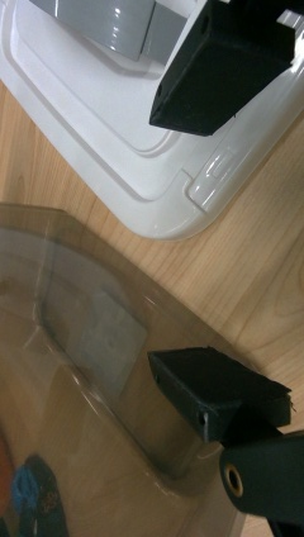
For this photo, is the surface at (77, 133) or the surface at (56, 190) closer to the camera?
The surface at (77, 133).

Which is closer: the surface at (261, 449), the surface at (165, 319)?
The surface at (261, 449).

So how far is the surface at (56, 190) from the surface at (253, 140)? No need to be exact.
152 mm.

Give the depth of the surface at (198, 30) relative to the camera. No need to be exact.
60 mm.

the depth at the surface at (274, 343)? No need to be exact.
122 mm.

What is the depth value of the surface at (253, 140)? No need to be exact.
109 mm.

